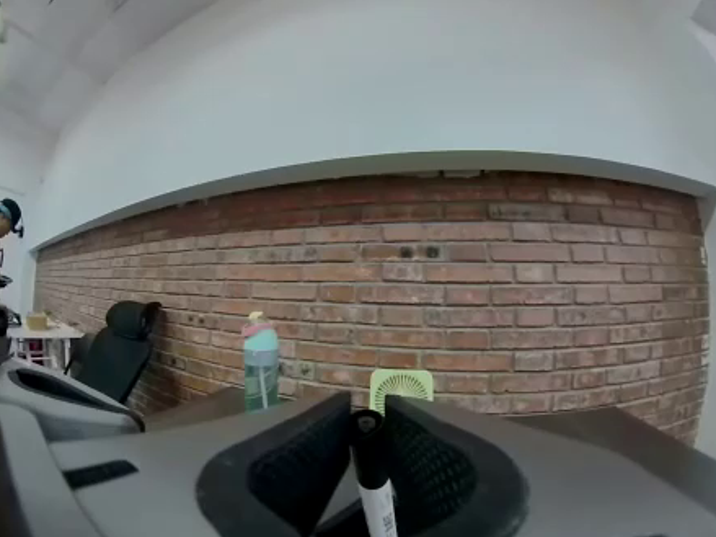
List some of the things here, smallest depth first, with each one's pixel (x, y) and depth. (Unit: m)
green plastic basket: [415, 384]; 0.498 m
teal water bottle: [261, 341]; 0.502 m

